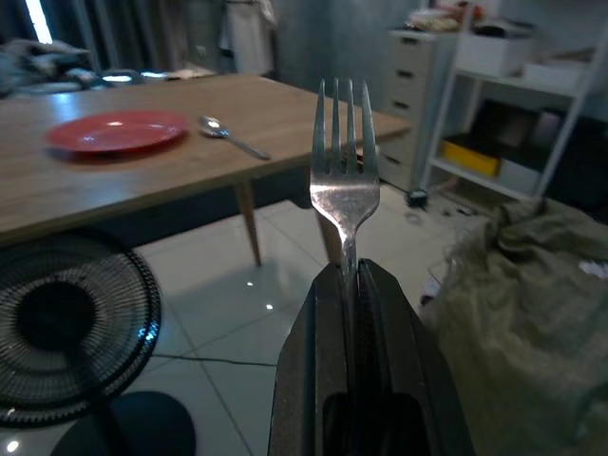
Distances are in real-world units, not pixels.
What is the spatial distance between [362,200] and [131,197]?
398 millimetres

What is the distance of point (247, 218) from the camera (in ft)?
3.986

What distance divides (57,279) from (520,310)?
77.8 centimetres

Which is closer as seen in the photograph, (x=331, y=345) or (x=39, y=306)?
(x=331, y=345)

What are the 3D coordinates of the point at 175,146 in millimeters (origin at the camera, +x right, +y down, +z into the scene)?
(-202, -122, 594)

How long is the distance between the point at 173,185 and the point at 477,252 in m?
0.618

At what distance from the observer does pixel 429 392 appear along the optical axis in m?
0.066

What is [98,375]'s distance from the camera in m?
0.598

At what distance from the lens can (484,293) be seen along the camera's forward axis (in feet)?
2.397

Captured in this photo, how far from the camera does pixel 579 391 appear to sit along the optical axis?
574 millimetres

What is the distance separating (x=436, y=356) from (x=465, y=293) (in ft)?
2.406

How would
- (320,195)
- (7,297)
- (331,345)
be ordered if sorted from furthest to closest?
(7,297) → (320,195) → (331,345)

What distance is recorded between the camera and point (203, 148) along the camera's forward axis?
587 millimetres

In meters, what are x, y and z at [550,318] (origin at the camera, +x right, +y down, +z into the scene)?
(0.410, 0.156, 0.642)

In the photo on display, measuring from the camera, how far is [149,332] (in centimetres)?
64.3

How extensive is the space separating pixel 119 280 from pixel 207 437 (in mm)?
446

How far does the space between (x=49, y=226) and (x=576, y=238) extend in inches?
34.24

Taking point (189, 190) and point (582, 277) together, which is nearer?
point (189, 190)

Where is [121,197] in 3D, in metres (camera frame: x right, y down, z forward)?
(-0.216, -0.034, 0.449)

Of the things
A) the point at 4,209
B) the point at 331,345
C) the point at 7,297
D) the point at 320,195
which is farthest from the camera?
the point at 7,297

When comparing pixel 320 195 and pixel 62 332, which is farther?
pixel 62 332

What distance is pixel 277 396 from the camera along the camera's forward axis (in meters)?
0.070

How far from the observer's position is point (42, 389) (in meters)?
0.559
